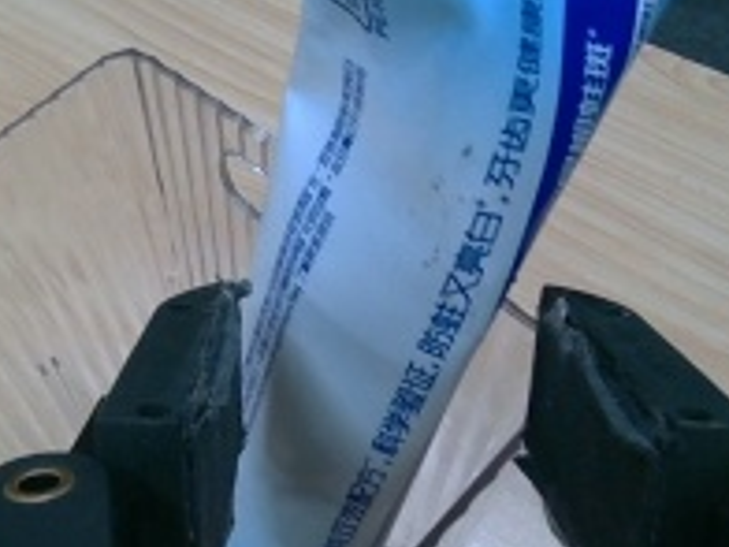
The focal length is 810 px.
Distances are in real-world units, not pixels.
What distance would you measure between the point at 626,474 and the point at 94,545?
0.05 m

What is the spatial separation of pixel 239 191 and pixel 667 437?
0.354 ft

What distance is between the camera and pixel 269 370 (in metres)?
0.09

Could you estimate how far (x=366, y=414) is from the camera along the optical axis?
9.6cm

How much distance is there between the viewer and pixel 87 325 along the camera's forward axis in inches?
7.63

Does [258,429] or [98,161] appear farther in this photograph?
[98,161]

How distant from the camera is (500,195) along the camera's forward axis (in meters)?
0.08

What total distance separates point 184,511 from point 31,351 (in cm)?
12.7

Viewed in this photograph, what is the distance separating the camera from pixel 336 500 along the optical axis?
96 mm

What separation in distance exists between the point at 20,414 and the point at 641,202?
22.2 cm

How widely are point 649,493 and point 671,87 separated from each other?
0.30m

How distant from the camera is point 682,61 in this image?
351 mm

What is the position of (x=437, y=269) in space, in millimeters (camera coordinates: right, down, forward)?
(8, 0, 87)

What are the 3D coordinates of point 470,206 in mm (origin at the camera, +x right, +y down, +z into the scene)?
(10, -7, 81)

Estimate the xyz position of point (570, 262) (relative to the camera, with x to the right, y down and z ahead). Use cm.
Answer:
(7.0, -0.3, 28.3)

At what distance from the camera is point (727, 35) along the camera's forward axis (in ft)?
4.68

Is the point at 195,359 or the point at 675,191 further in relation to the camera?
the point at 675,191

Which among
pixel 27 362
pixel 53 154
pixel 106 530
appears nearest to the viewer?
pixel 106 530

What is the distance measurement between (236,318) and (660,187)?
0.25 m

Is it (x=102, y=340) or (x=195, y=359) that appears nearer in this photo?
(x=195, y=359)

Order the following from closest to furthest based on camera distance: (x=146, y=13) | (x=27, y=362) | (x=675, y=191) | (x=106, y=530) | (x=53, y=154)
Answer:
(x=106, y=530), (x=53, y=154), (x=27, y=362), (x=675, y=191), (x=146, y=13)

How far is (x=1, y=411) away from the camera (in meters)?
0.18

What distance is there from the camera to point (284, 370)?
0.303ft
